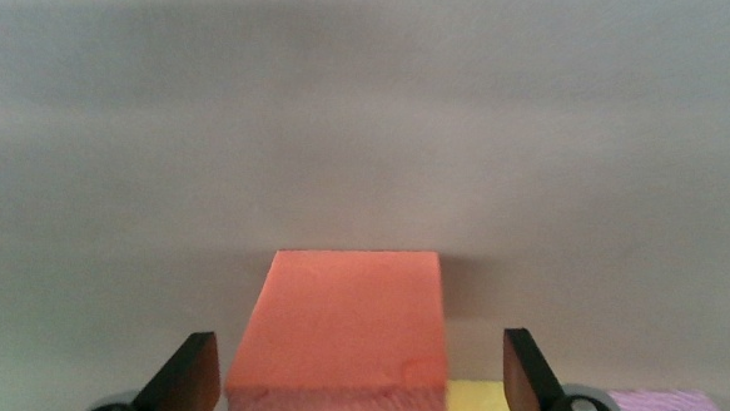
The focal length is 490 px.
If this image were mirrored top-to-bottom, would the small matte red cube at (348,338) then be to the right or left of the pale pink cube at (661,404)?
left
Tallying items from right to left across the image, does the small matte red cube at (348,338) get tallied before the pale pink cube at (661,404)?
no
